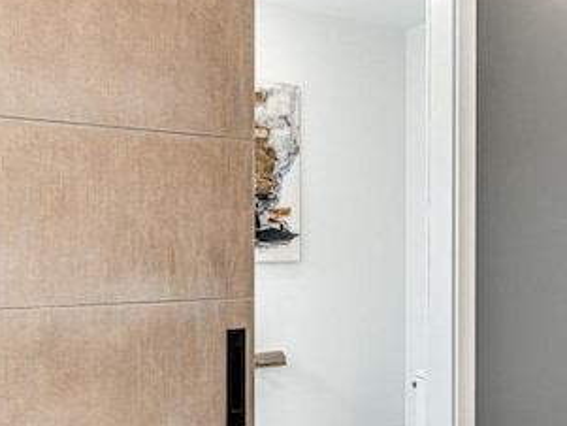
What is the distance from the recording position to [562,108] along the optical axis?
7.30ft

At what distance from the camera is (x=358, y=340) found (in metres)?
3.43

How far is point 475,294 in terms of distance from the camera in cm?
199

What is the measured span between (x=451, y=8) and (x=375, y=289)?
1806 millimetres

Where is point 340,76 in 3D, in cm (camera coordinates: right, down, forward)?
(30, -69, 347)

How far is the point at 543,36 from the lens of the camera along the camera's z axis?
2202mm

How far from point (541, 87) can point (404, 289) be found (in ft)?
5.38

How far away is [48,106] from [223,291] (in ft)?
1.69

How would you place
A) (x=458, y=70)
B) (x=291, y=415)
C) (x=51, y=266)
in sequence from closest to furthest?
(x=51, y=266), (x=458, y=70), (x=291, y=415)

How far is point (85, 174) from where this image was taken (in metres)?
1.36

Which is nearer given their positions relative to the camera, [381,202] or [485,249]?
[485,249]

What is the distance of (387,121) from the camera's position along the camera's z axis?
359cm

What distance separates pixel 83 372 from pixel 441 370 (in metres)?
1.12

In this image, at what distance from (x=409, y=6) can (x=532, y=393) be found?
2004 millimetres

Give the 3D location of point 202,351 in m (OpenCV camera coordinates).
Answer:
(-0.18, 0.31, 1.44)

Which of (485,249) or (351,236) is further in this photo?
(351,236)

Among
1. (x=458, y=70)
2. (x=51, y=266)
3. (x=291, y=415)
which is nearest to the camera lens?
(x=51, y=266)

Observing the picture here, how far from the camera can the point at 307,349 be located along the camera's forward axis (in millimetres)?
3299

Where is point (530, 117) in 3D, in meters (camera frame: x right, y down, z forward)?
(0.81, -0.31, 2.15)

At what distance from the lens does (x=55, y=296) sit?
51.8 inches

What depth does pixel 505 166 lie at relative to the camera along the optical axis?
6.87ft

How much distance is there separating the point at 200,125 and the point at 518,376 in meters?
1.35

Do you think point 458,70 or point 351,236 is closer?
point 458,70
